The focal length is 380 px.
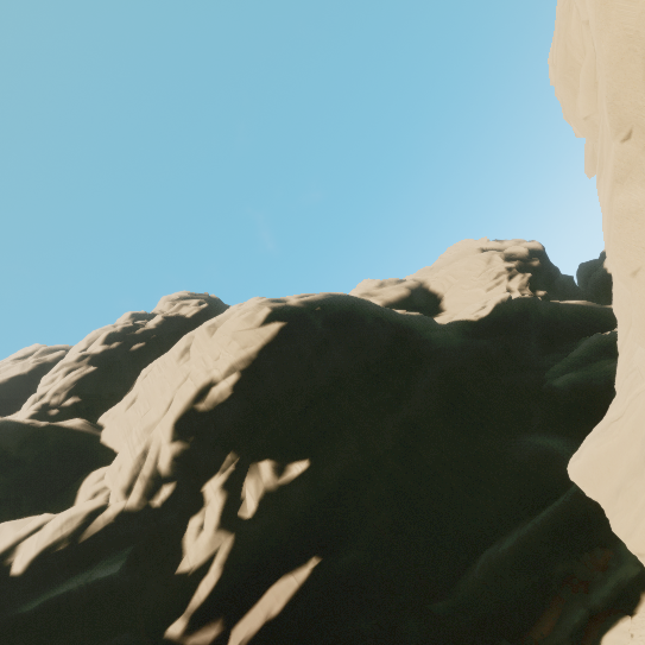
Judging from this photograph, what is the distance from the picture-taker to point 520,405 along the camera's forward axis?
123ft

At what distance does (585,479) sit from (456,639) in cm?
1583

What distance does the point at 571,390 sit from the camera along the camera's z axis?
35062 mm

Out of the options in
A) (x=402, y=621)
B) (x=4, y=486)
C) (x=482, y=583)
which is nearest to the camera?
(x=402, y=621)

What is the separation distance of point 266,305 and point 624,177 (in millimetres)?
33918

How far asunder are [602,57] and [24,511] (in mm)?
47295

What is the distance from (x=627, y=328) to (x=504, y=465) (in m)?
19.1

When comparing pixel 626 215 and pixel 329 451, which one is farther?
pixel 329 451

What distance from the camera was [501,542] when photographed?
2713 centimetres

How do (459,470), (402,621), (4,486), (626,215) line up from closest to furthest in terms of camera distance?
(626,215)
(402,621)
(459,470)
(4,486)

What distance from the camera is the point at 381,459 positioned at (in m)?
30.5

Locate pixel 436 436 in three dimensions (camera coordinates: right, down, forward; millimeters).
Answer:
(10238, 10397, 34027)

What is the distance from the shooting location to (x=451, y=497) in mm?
28094

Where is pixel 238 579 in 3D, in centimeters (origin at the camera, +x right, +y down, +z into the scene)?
(-560, 1701, 2438)

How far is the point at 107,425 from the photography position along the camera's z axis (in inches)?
1542

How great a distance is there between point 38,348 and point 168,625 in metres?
62.9

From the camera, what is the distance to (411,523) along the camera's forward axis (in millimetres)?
26904

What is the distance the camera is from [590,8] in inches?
361

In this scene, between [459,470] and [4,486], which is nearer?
[459,470]

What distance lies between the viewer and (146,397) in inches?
1526

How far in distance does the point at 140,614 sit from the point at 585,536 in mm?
31564

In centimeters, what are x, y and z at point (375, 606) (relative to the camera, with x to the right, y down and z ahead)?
(349, 1879, 2439)

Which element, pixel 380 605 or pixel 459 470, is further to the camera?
pixel 459 470
